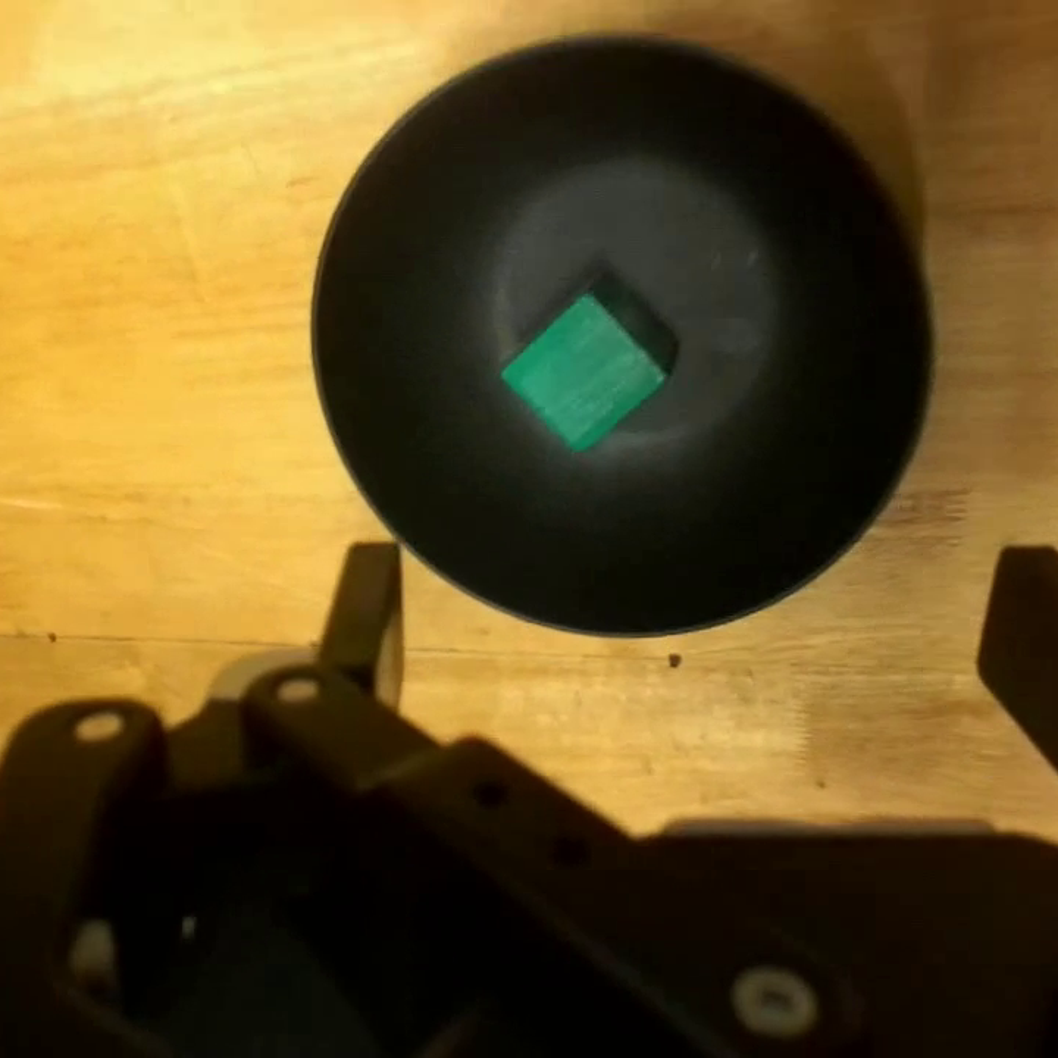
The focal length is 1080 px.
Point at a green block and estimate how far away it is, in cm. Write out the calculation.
Location: (587, 372)
Edges: (539, 417), (650, 310)
Size in pixels = sqrt((650 - 539)**2 + (417 - 310)**2) = 154 px
True size ~ 4.9 cm
Depth = focal length * true size / size in pixels = 1080 * 4.9 / 154 = 34.4 cm
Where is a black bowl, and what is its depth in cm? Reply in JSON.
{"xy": [794, 485], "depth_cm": 33.9}
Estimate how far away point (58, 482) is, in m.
0.453
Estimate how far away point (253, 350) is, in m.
0.399
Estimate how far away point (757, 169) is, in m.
0.316
